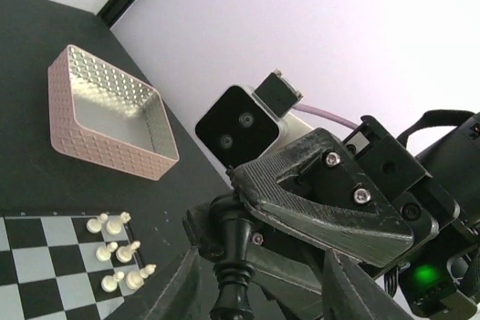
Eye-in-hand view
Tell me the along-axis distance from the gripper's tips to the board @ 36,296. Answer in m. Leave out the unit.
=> 0.142
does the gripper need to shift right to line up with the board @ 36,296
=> no
